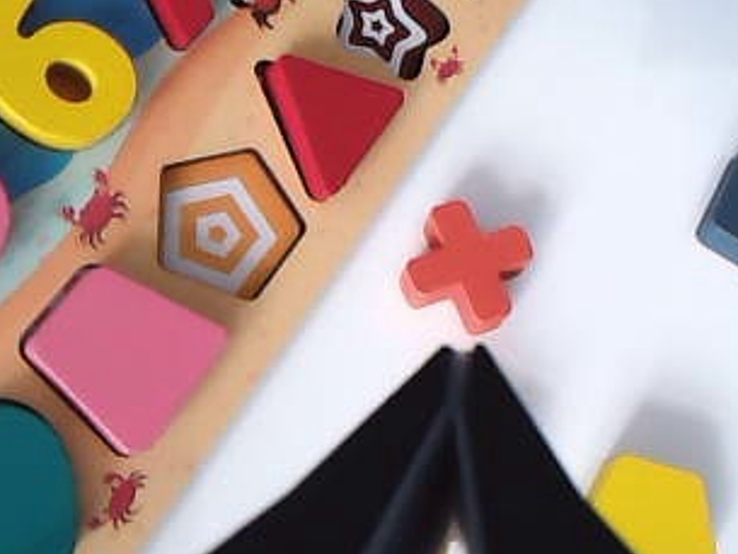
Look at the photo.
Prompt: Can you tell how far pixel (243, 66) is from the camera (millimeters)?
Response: 255 millimeters

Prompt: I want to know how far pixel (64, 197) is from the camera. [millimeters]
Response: 235 millimeters

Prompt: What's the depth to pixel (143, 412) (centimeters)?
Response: 22.9 centimeters

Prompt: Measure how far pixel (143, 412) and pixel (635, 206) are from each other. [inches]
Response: 5.3 inches

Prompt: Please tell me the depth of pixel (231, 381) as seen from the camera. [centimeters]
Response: 24.3 centimeters

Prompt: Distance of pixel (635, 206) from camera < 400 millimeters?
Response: Yes

